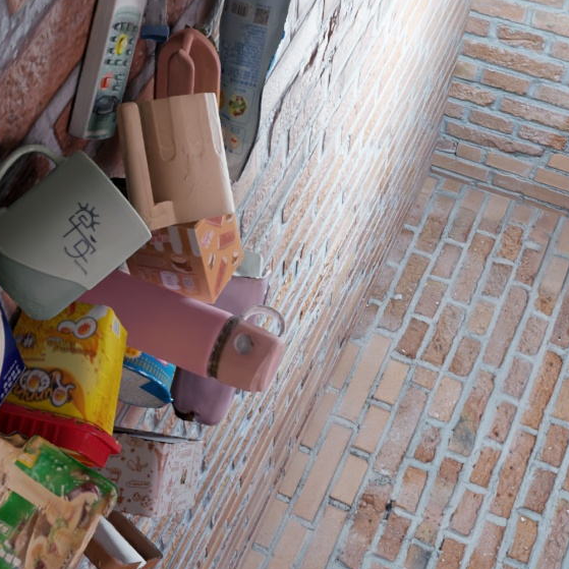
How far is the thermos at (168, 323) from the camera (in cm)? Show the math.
Edge pixels: (83, 293), (276, 370)
Physical size across the line of sight ≈ 19.7 cm
Apparent size = sqrt((276 - 83)^2 + (370 - 293)^2) = 208 px
Focal length ≈ 930 px
Distance from the camera = focal length * physical size / apparent size = 930 * 19.7 / 208 = 88.1 cm
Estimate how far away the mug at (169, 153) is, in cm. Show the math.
Edge pixels: (165, 97), (186, 223)
Physical size across the line of sight ≈ 10.8 cm
Apparent size = sqrt((186 - 165)^2 + (223 - 97)^2) = 128 px
Distance from the camera = focal length * physical size / apparent size = 930 * 10.8 / 128 = 78.5 cm
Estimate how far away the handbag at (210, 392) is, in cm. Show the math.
Edge pixels: (256, 252), (190, 420)
Physical size across the line of sight ≈ 22.3 cm
Apparent size = sqrt((256 - 190)^2 + (420 - 252)^2) = 180 px
Distance from the camera = focal length * physical size / apparent size = 930 * 22.3 / 180 = 115.2 cm
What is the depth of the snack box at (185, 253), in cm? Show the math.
Edge pixels: (128, 260), (241, 260)
Physical size across the line of sight ≈ 11.2 cm
Apparent size = 241 - 128 = 113 px
Distance from the camera = focal length * physical size / apparent size = 930 * 11.2 / 113 = 92.2 cm
